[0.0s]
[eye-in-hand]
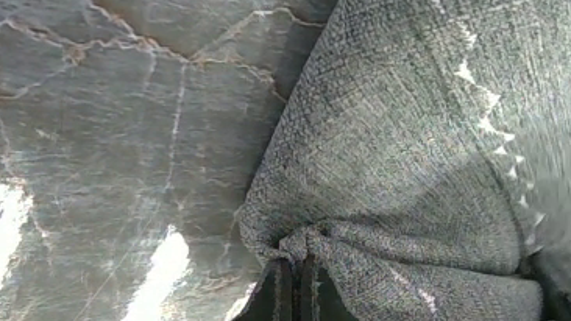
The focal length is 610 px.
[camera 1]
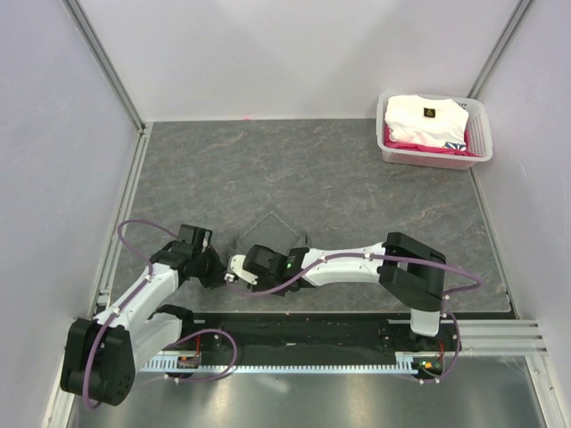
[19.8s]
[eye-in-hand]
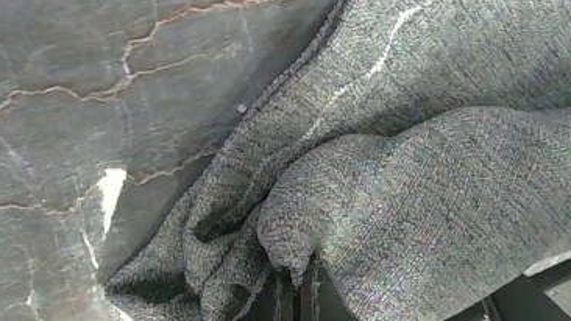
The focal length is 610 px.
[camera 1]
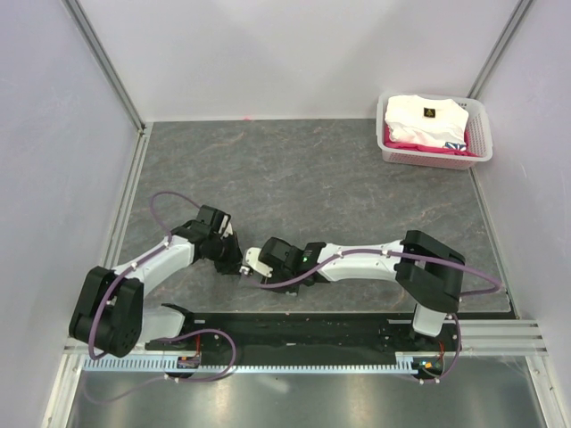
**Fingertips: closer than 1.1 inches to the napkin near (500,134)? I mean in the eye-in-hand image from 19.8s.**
No.

